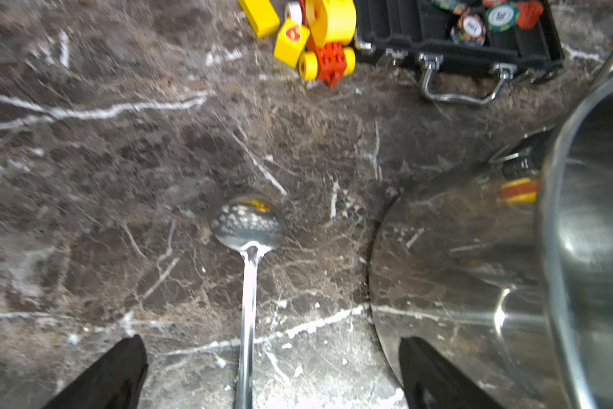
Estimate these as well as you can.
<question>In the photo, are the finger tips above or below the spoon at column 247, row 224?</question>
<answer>In the photo, the finger tips are below the spoon at column 247, row 224.</answer>
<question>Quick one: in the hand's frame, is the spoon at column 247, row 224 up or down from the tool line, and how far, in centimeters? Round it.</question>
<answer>Move 4 centimeters down.</answer>
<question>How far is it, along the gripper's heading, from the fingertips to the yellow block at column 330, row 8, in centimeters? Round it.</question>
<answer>Around 25 centimeters forward.</answer>
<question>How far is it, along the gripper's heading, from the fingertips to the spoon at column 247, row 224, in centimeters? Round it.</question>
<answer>Around 13 centimeters forward.</answer>
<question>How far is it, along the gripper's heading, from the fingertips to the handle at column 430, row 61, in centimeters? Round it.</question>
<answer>Around 29 centimeters forward.</answer>
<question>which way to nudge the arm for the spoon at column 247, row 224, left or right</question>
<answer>Left, no doubt.</answer>
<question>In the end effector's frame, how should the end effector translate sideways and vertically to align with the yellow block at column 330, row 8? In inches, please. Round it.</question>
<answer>Go 2 inches right and 5 inches up.</answer>
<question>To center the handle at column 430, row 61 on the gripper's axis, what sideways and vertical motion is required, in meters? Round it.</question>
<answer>It's 0.19 meters right and 0.08 meters up.</answer>
